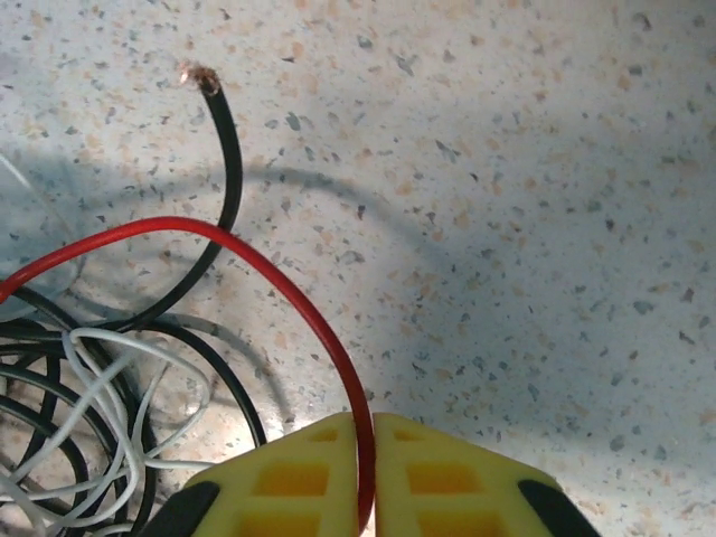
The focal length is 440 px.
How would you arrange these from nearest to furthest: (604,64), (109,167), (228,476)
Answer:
(228,476)
(604,64)
(109,167)

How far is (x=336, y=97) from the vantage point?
0.111m

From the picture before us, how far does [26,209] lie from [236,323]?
7.4 centimetres

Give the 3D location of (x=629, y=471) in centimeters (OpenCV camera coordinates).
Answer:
(6.6, 4.9, 10.6)

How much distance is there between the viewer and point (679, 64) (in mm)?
97

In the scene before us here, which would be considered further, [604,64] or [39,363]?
[39,363]

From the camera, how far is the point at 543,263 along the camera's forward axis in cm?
10.6

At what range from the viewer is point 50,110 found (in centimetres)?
12.6

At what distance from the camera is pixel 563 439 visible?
0.108 m

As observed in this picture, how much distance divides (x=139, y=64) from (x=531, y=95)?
0.104 metres

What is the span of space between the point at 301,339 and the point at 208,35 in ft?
0.279

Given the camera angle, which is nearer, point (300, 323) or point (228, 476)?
point (228, 476)

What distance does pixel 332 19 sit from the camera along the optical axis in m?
0.110

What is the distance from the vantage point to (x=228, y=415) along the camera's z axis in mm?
124

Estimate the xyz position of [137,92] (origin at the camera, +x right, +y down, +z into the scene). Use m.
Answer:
(-0.062, -0.050, 0.121)

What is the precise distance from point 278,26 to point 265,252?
0.192ft

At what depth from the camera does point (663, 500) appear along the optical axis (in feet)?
0.345

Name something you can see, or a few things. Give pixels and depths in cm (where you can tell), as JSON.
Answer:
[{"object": "table", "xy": [503, 224], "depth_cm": 10.7}, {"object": "red cable", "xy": [190, 223]}]
